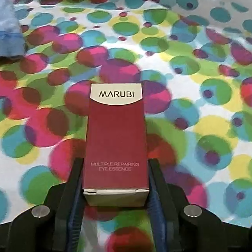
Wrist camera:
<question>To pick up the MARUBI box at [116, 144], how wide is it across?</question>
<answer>Approx. 0.028 metres.</answer>
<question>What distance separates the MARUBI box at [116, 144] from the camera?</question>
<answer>Approx. 0.107 metres.</answer>
